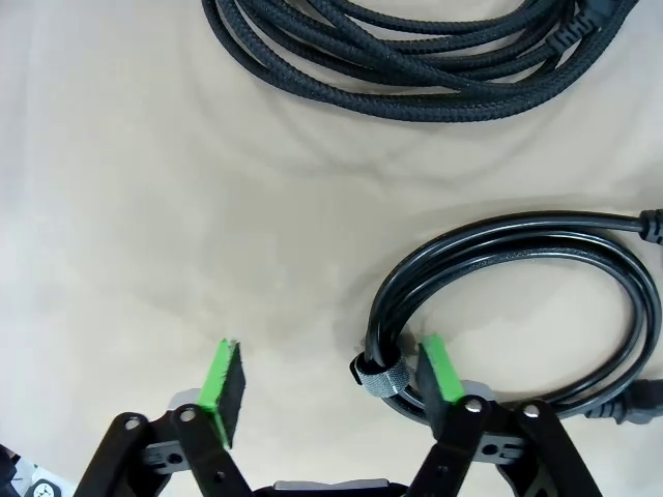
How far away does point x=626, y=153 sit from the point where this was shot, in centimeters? It's roughly 11.3 centimeters from the lens.
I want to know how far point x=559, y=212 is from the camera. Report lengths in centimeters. About 12.1 centimeters.
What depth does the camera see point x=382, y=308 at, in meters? It's about 0.133 meters away.
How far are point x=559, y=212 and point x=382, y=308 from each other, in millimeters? roughly 76 millimeters
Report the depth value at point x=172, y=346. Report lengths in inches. 6.5 inches or so.
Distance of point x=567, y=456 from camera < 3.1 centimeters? No.
